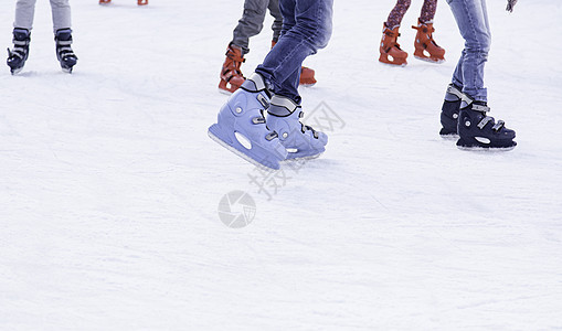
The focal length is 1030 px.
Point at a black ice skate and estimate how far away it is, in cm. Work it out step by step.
Pixel: (483, 129)
Edge pixels: (458, 115), (513, 147)
Size in pixels = √((513 - 458)² + (147 - 115)²) = 64 px
Real size ≈ 26.4 cm
Depth = focal length × real size / size in pixels = 1030 × 26.4 / 64 = 424.9 cm
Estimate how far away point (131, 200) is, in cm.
345.9
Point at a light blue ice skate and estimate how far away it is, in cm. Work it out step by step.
Pixel: (248, 126)
Edge pixels: (237, 89), (260, 164)
Size in pixels = √((260 - 237)² + (164 - 89)²) = 78 px
Real size ≈ 27.9 cm
Depth = focal length × real size / size in pixels = 1030 × 27.9 / 78 = 368.4 cm
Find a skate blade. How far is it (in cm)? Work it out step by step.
Pixel: (239, 151)
Edge pixels: (207, 132), (278, 169)
Size in pixels = √((278 - 207)² + (169 - 132)²) = 80 px
Real size ≈ 28.8 cm
Depth = focal length × real size / size in pixels = 1030 × 28.8 / 80 = 370.8 cm
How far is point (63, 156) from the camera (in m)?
3.896
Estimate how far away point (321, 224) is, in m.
3.350
